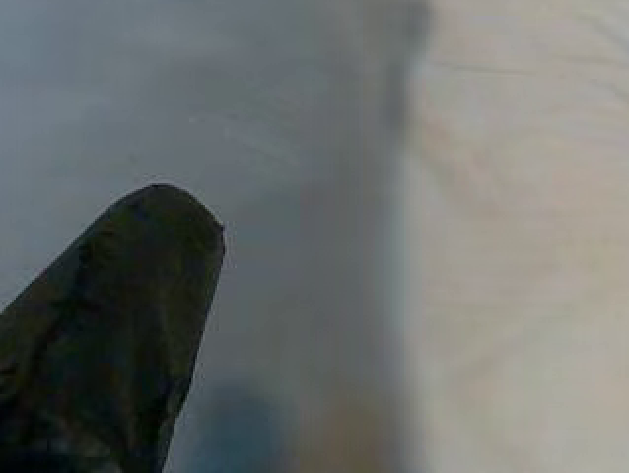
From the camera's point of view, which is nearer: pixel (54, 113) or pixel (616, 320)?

pixel (54, 113)

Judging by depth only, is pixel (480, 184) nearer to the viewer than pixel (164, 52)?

no

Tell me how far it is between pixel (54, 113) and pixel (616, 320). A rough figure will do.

219mm

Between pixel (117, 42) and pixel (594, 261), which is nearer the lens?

pixel (117, 42)

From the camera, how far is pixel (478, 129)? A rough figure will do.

374mm

